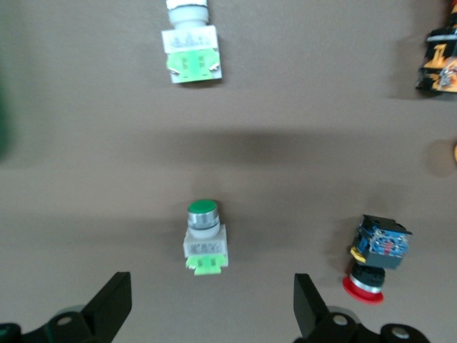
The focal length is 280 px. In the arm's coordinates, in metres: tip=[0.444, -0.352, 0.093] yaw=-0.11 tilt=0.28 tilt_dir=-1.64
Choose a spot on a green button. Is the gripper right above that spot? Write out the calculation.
Green button: at (202, 206)
Where the gripper would land: (217, 212)
Error right in the image ≈ -0.013 m
Error up in the image ≈ 0.004 m
Image right, in the arm's axes = (cos(yaw), sin(yaw)) = (cos(-0.11), sin(-0.11)) = (0.994, -0.110)
Image up, in the arm's axes = (-sin(yaw), cos(yaw)) = (0.110, 0.994)
Move = error right · image right + error up · image up = -0.013 · (0.994, -0.110) + 0.004 · (0.110, 0.994) = (-0.012, 0.005) m
New position = tip + move = (0.444, -0.352) + (-0.012, 0.005) = (0.432, -0.347) m
Length of the move = √((-0.012)² + 0.005²) = 0.013 m
Lined up (within 0.02 m)? 0.013 < 0.02, so yes
